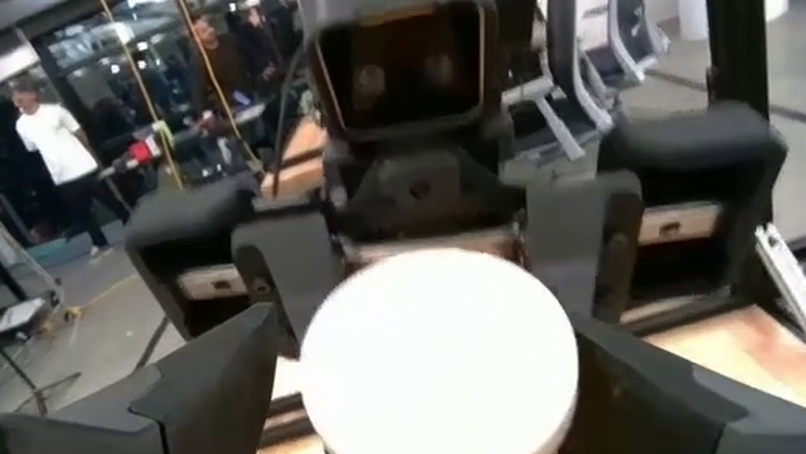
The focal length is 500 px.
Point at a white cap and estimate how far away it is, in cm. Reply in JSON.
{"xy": [440, 372], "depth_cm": 8.1}
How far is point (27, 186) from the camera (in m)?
4.494
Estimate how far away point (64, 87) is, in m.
4.451
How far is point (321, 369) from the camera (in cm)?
8.5
